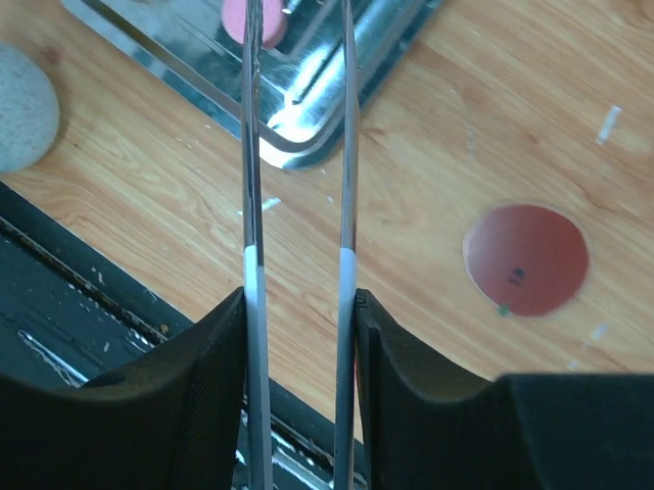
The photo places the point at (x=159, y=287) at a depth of 35.8 cm.
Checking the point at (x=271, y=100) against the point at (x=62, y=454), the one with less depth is the point at (x=62, y=454).
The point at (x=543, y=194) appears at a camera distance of 30.6 cm.
